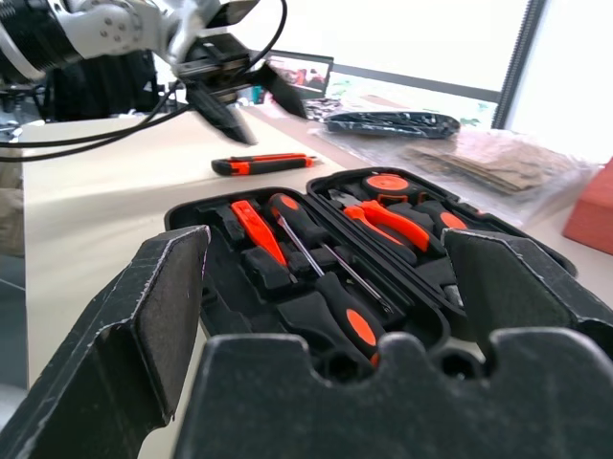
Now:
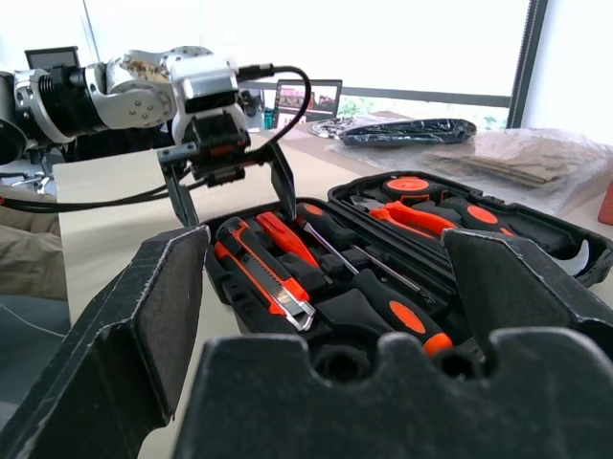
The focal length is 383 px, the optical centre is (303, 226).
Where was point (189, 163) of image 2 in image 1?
moved
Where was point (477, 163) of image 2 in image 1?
[456, 164]
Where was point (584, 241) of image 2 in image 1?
hidden
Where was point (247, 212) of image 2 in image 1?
[222, 199]
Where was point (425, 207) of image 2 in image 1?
[401, 209]
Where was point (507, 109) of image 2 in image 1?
[495, 105]
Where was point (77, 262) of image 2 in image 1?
[41, 239]
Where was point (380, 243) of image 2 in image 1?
[350, 244]
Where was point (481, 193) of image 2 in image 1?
[457, 199]
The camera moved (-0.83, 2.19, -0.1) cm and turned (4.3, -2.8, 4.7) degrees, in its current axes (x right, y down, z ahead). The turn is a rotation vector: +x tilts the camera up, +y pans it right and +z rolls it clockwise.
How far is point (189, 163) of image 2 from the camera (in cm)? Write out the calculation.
Same point in image 1: it moved, so can't triangulate
Depth by eye ≈ 31.2 cm
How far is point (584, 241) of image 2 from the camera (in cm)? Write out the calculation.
Same point in image 1: hidden, so can't triangulate
Depth by eye ≈ 31.0 cm
